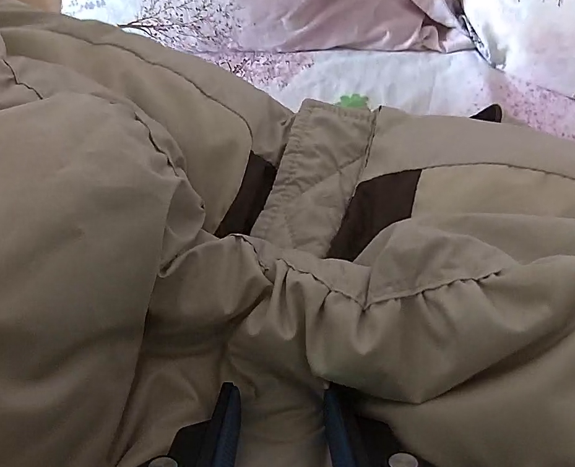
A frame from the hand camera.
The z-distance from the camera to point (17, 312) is 7.1 centimetres.
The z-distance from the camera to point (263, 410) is 10.4 centimetres.
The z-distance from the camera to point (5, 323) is 6.9 centimetres.
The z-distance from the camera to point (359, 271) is 10.8 centimetres.
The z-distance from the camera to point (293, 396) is 10.5 centimetres.
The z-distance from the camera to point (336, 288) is 10.5 centimetres.
